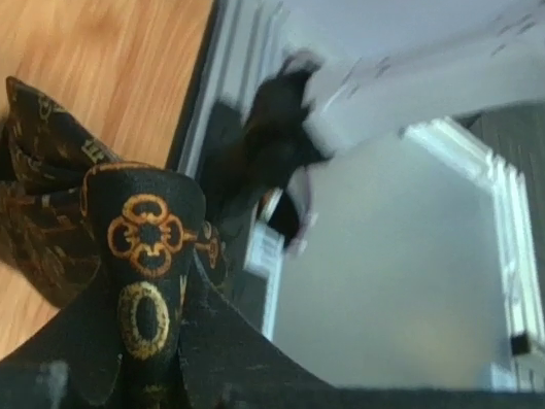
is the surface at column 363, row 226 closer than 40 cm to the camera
No.
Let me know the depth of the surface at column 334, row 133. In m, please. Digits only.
0.574
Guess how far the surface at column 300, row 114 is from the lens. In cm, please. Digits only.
57.4
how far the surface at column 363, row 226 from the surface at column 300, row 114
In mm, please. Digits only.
301
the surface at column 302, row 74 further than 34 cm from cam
Yes.
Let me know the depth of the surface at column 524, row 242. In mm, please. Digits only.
1061
